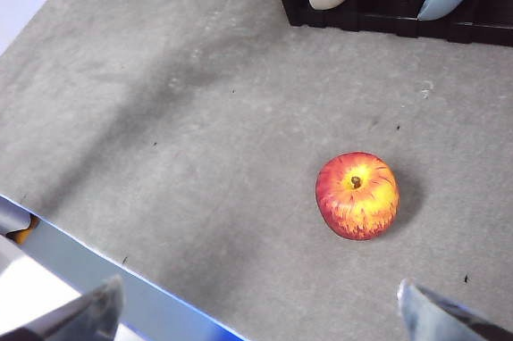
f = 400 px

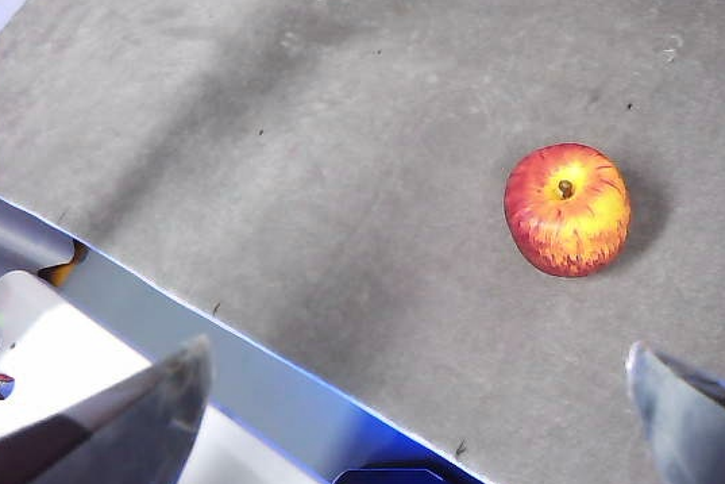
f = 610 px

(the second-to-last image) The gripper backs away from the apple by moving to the left.
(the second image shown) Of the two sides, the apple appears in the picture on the right.
